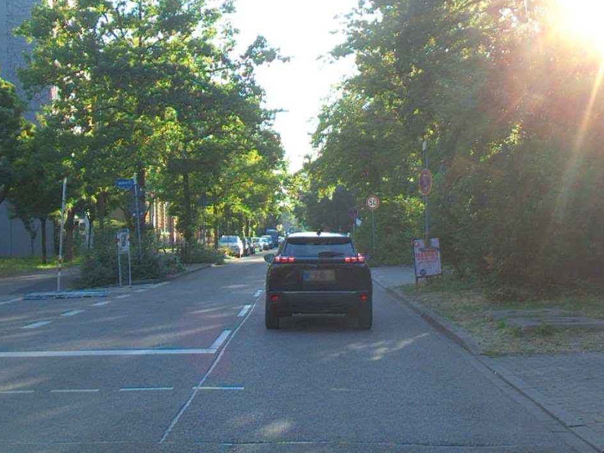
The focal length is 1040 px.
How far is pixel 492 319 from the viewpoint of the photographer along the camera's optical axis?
55.8 ft

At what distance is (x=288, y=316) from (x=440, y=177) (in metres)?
10.3

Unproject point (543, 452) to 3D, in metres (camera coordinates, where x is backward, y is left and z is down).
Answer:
(-7.62, -1.78, 1.59)

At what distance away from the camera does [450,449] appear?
25.7 feet

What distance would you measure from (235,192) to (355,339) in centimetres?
5627

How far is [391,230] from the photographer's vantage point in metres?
54.3

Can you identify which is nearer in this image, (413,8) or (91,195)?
(413,8)

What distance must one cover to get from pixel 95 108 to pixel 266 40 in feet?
22.2

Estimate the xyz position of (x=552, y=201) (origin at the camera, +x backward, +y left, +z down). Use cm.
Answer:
(-1778, -431, -42)

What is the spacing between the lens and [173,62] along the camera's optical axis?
43653 mm

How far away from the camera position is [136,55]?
1551 inches

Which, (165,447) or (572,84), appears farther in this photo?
(572,84)

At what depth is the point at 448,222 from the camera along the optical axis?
85.3ft

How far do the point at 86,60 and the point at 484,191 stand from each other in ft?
66.8

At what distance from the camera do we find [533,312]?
54.7 ft

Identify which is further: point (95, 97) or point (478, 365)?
point (95, 97)

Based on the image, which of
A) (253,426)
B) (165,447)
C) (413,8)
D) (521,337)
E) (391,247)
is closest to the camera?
(165,447)

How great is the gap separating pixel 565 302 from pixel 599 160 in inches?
97.6

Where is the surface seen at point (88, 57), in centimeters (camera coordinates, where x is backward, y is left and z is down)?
(-3755, 762, -577)

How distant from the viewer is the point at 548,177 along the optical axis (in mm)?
16862

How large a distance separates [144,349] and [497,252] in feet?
27.8

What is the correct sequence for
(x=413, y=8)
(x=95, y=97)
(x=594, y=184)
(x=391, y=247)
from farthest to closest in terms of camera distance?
(x=391, y=247)
(x=95, y=97)
(x=413, y=8)
(x=594, y=184)

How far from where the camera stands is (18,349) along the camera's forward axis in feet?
48.7
